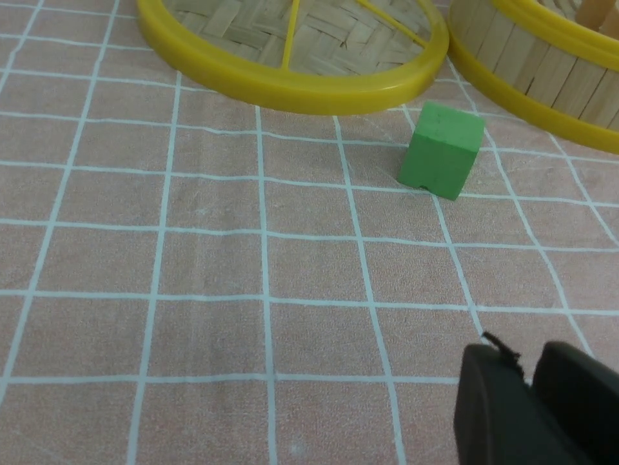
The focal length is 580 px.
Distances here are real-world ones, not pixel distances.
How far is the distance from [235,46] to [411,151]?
125 mm

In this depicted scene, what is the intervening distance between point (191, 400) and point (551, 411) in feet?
0.448

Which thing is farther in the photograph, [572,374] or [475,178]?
[475,178]

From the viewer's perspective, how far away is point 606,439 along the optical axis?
0.090 meters

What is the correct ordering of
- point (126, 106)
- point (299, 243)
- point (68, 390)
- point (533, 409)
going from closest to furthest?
1. point (533, 409)
2. point (68, 390)
3. point (299, 243)
4. point (126, 106)

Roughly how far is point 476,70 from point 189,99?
19.2 cm

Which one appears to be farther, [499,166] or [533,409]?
[499,166]

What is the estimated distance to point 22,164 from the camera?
0.274 meters

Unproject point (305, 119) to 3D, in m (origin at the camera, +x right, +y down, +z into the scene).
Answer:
(-0.002, -0.066, 0.339)

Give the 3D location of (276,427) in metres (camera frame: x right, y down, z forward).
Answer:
(-0.012, 0.069, 0.206)

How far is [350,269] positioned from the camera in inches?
10.42

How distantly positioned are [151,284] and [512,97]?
0.264m

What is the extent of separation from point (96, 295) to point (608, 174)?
29.7 centimetres

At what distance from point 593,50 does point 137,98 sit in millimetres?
259

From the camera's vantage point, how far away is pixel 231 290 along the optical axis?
9.61 inches

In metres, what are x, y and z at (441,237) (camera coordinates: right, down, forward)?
(0.065, 0.003, 0.291)

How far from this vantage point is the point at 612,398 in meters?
0.096

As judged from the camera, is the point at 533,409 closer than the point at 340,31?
Yes

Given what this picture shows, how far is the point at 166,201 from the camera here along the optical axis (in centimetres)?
27.4

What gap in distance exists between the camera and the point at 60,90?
12.49 inches

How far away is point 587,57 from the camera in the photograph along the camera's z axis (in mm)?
342

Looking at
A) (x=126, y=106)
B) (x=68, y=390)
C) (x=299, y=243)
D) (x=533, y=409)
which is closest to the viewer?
(x=533, y=409)

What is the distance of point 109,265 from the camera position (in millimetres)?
242
